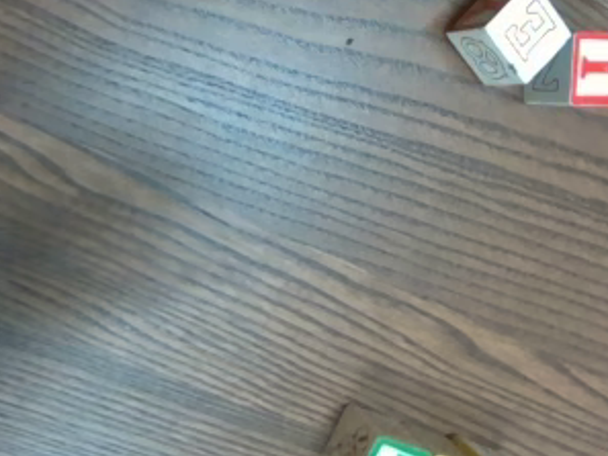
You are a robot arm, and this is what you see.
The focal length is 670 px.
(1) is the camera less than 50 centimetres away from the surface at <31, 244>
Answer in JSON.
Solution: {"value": true}
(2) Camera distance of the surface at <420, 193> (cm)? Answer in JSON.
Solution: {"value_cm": 29.5}
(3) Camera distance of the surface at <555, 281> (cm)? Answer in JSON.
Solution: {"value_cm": 33.0}
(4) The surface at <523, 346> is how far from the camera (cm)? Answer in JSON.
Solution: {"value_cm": 33.1}
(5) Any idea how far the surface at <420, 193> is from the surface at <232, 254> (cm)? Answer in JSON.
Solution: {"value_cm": 8.8}
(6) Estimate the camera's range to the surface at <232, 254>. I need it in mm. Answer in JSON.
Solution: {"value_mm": 271}
